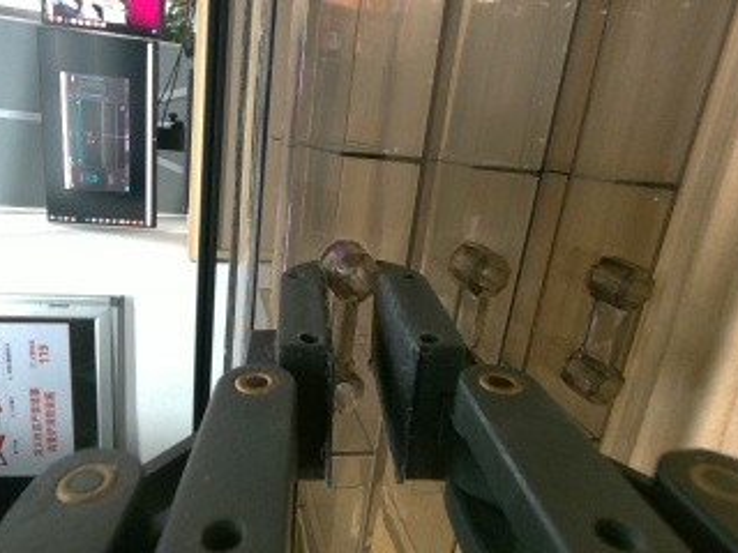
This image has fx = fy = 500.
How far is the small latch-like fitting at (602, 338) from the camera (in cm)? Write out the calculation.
Physical size ≈ 3.5 cm
Endpoints: (584, 397), (626, 261)
Size in the image = √((626 − 584)² + (397 − 261)²) = 142 px
Depth = focal length × physical size / size in the image = 500 × 3.5 / 142 = 12.3 cm
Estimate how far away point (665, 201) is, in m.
0.12
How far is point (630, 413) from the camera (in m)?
0.13
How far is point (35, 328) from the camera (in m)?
1.38
